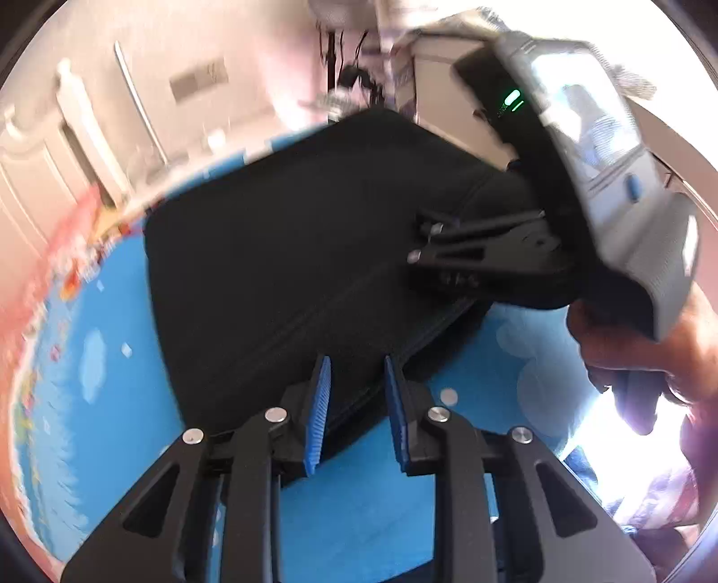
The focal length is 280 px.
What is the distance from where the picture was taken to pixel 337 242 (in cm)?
17.7

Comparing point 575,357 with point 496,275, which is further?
point 575,357

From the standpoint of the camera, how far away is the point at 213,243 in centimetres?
19.7

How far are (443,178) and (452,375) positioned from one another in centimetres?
15.0

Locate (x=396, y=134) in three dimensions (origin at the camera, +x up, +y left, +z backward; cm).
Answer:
(15.6, -3.7, -23.4)

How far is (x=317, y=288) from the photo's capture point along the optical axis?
16.1 centimetres

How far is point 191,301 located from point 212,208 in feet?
0.298

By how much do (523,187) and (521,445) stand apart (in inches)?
7.48

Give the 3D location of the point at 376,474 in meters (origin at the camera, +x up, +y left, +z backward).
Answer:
(-0.112, -0.011, -0.148)

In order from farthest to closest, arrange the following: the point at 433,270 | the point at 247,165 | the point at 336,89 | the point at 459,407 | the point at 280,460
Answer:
1. the point at 336,89
2. the point at 247,165
3. the point at 459,407
4. the point at 433,270
5. the point at 280,460

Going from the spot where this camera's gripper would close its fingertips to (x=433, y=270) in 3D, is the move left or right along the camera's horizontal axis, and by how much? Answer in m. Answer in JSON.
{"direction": "right", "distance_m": 0.038}

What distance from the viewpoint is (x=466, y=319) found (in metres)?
0.188

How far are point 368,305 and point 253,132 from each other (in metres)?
0.671

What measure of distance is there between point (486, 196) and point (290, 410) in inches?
7.38

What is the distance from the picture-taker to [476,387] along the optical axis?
17.1 centimetres

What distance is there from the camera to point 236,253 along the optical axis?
0.187 metres

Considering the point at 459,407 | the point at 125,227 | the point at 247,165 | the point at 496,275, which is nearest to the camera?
the point at 496,275

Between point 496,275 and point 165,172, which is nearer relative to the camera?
point 496,275

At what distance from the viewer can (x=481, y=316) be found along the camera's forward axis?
0.194 meters

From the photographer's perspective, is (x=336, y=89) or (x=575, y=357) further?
(x=336, y=89)

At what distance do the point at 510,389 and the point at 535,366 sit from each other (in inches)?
1.15

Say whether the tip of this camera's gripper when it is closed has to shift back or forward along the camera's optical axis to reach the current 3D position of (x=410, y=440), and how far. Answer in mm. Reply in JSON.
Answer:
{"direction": "back", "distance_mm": 62}

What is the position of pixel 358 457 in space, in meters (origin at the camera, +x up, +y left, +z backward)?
(-0.103, 0.000, -0.155)

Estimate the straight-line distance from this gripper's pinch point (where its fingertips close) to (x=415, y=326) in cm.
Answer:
3.7

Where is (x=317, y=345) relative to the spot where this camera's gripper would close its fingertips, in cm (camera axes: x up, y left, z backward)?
(0.9, 2.1, -1.2)

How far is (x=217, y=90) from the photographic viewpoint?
57.3 cm

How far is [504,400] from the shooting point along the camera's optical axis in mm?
163
